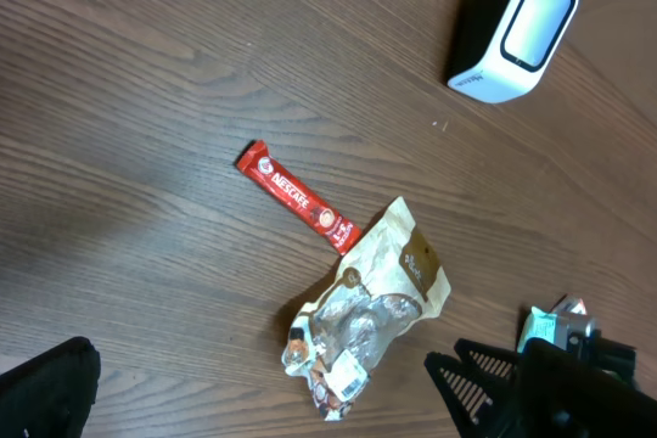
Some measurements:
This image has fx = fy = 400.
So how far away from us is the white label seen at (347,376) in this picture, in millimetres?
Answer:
I'd estimate 420 millimetres.
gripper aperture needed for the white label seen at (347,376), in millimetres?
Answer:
I'd estimate 40 millimetres.
